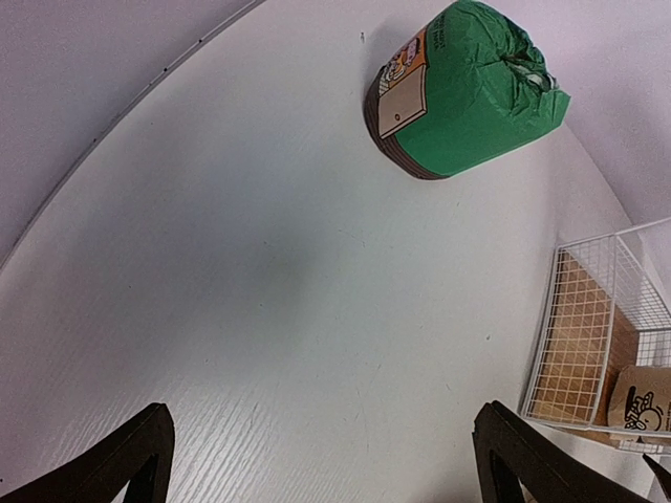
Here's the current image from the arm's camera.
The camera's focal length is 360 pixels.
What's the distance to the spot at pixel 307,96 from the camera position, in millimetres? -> about 268 millimetres
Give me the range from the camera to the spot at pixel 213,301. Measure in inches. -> about 8.4 inches
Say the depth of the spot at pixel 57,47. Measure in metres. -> about 0.126 metres
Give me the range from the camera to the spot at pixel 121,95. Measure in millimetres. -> about 204 millimetres
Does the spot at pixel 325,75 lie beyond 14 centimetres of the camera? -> yes
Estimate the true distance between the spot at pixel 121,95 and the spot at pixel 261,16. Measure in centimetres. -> about 14.6 centimetres
